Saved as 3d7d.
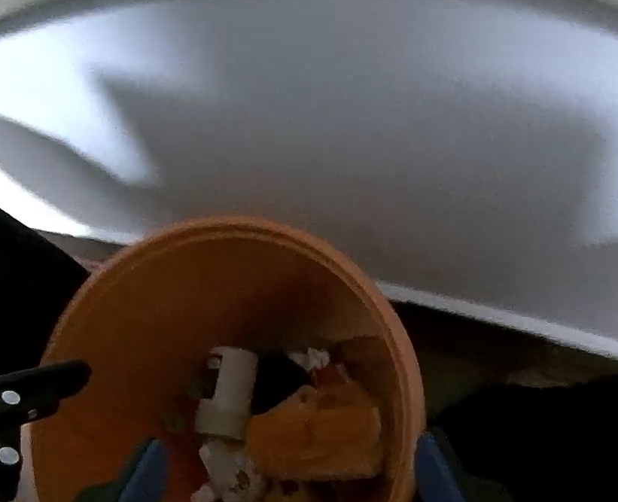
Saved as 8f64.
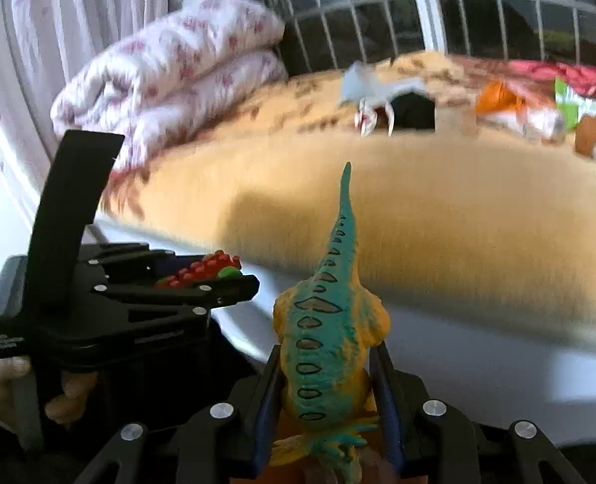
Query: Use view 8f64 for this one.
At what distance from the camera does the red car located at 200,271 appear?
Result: Somewhere near 20.0 centimeters.
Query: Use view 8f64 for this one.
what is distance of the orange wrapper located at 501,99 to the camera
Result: 25.5 centimeters or so.
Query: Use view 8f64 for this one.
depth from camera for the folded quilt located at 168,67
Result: It's roughly 51.1 centimeters from the lens.
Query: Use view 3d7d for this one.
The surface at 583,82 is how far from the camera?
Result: Approximately 13.5 centimeters.
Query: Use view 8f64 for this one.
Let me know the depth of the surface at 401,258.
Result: Looks like 17.2 centimeters.
